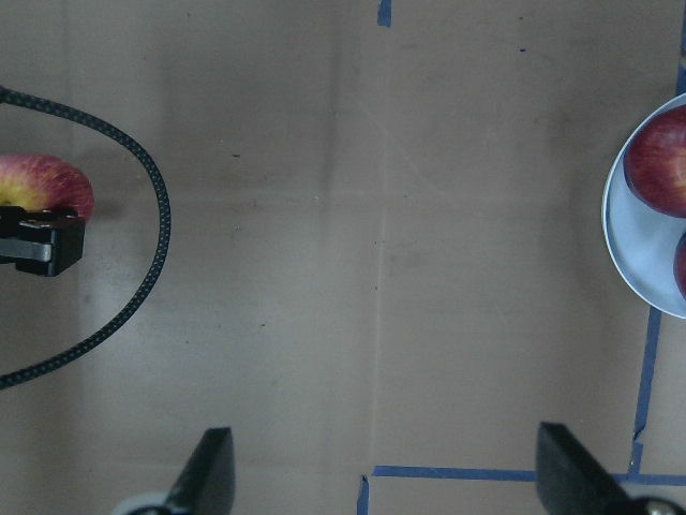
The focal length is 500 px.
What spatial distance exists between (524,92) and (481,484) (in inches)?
13.10

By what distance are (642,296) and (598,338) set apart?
0.167 feet

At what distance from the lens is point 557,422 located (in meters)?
0.429

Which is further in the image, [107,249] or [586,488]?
[107,249]

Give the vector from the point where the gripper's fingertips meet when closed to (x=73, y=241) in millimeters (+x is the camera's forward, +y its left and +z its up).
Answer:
(150, 182, 69)

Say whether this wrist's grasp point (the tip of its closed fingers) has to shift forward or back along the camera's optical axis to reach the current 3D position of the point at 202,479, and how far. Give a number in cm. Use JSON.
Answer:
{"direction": "back", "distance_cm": 4.3}

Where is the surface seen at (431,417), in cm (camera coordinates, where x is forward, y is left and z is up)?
(43.0, -7.5, -13.7)

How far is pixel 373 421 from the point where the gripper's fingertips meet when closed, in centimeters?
28.3

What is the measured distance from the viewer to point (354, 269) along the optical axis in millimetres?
411

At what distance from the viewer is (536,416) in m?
0.428

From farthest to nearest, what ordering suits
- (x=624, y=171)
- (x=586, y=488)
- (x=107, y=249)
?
(x=107, y=249)
(x=624, y=171)
(x=586, y=488)

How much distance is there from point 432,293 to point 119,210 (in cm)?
26.6

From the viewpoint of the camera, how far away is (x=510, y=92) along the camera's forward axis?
0.387 m

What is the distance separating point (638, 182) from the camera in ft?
1.161

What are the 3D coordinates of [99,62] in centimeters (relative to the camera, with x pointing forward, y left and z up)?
(38.9, 19.2, 15.4)

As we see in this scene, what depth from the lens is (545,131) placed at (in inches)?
15.39

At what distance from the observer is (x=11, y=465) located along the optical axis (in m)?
0.443

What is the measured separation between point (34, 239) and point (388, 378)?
0.281 meters

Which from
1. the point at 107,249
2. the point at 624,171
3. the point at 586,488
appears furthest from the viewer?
the point at 107,249

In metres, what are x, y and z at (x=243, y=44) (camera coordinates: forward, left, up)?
(0.385, 0.078, 0.166)

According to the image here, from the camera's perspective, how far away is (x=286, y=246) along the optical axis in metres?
0.409

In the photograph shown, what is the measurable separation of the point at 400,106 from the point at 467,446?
0.963 ft

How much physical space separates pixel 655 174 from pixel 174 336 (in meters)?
0.386

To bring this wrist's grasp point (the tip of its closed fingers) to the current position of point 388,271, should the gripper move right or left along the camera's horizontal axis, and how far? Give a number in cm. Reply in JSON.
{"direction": "right", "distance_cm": 2.4}

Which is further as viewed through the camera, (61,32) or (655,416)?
(655,416)

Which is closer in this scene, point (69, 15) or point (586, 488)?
point (586, 488)

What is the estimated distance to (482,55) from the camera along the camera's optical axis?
0.383 metres
